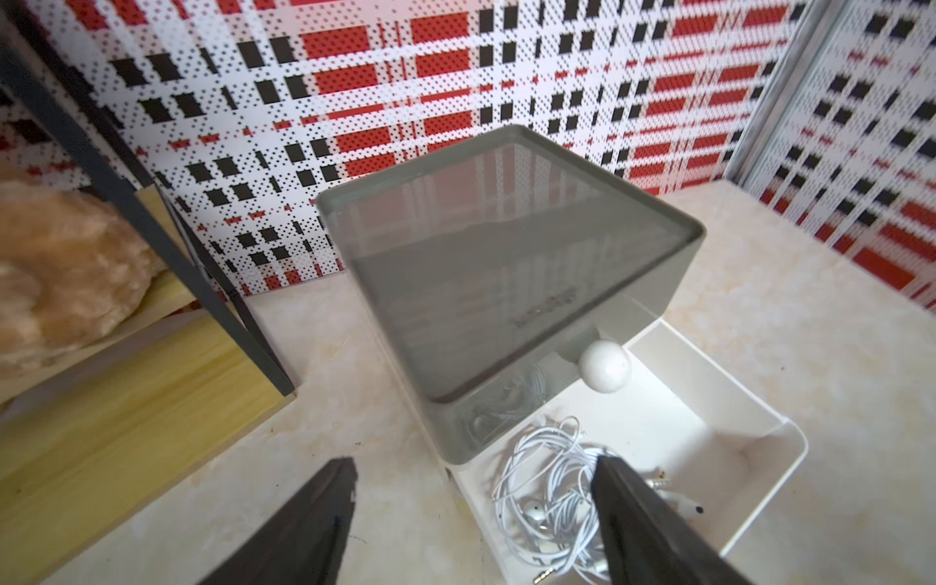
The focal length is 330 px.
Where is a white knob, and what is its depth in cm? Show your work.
Position in the image: (602, 362)
Endpoints: (587, 384), (622, 349)
Apparent size = sqrt((622 - 587)^2 + (384 - 349)^2) = 49 px
True size: about 2.7 cm
Distance from the camera = focal length * true size / apparent size = 330 * 2.7 / 49 = 18.2 cm
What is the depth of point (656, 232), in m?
0.21
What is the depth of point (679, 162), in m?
0.61
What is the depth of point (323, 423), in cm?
36.0
